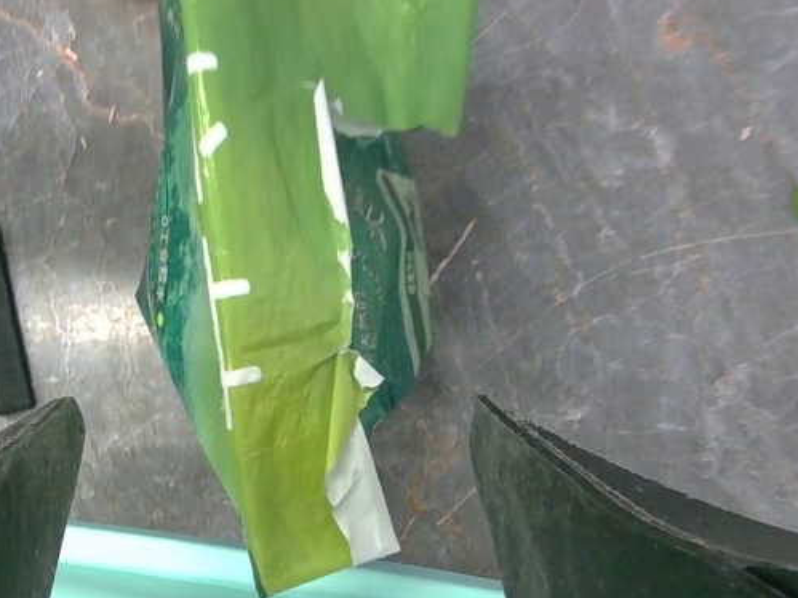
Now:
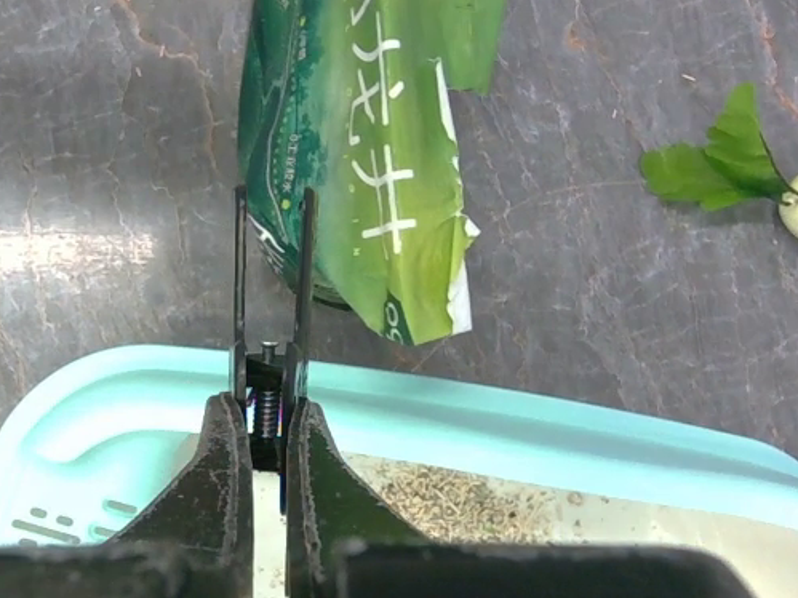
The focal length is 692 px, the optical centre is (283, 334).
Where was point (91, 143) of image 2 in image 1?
[28, 232]
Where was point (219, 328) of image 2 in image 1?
[174, 462]
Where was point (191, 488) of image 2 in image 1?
on the gripper
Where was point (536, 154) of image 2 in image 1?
[621, 202]
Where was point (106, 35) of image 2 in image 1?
[49, 104]
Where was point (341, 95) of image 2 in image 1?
hidden
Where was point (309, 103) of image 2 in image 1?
[176, 168]
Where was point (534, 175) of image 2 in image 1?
[620, 232]
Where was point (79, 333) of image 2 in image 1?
hidden
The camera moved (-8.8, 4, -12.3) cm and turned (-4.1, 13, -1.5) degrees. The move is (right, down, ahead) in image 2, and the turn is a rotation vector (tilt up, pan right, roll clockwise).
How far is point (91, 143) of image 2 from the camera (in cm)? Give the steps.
Same point in image 1: (28, 232)
Lens distortion: small
With the camera's turn undone = (28, 232) rotated by (4.1, -13, 1.5) degrees = (-172, 155)
Disparity in x = -172 - 91 = -263 px
Pixels from centre = -172 - 283 = -455 px
Depth = (focal length × move right - pixels from centre × move ahead) / disparity = (692 × (-8.8) - (-455) × (-12.3)) / (-263) = (-6089.6 - 5596.5) / (-263) = -11686.1 / (-263) = 44.4 cm
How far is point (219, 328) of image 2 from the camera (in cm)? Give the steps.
Same point in image 1: (174, 462)
Lens distortion: small
With the camera's turn undone = (174, 462) rotated by (4.1, -13, 1.5) degrees = (3, 413)
Disparity in x = 3 - 219 = -216 px
Pixels from centre = 3 - 283 = -280 px
Depth = (focal length × move right - pixels from centre × move ahead) / disparity = (692 × (-8.8) - (-280) × (-12.3)) / (-216) = (-6089.6 - 3444) / (-216) = -9533.6 / (-216) = 44.1 cm
